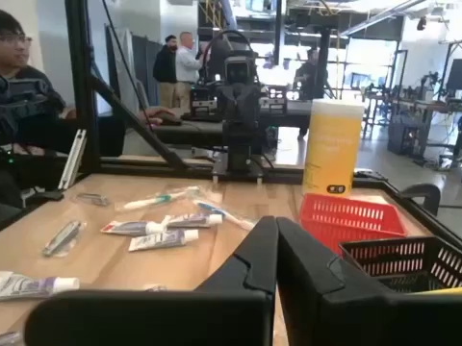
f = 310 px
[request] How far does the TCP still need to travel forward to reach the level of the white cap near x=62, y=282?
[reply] Close to 18.7 centimetres.
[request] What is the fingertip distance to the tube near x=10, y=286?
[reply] 37.7 centimetres away.
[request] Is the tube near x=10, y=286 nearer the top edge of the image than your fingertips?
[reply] No.
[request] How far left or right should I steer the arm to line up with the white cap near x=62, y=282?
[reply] About 22.2 centimetres to the left, I think.
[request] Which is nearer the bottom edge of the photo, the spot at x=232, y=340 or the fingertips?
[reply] The spot at x=232, y=340 is closer to the bottom edge than the fingertips.
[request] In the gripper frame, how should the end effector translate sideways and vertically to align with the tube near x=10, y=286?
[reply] Go 27.7 centimetres to the left and 18.1 centimetres down.
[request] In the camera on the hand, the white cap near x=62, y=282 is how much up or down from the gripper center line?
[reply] 17.8 centimetres down relative to the gripper axis.
